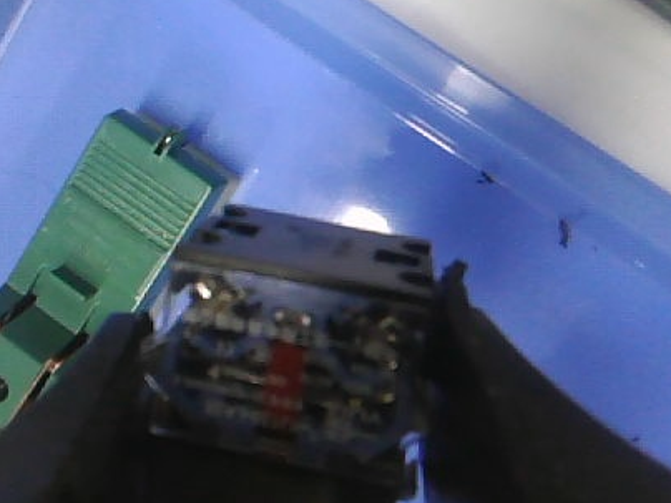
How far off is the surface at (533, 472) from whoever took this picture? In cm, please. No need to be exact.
Maybe 8 centimeters.

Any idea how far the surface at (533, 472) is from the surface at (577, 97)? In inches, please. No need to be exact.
Around 8 inches.

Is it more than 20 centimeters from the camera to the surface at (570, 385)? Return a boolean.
true

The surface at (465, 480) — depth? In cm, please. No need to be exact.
The camera is 10 centimeters from the surface at (465, 480).

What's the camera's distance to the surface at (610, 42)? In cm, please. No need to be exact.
25 centimeters from the camera.

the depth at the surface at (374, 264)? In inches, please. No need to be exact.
Close to 5 inches.

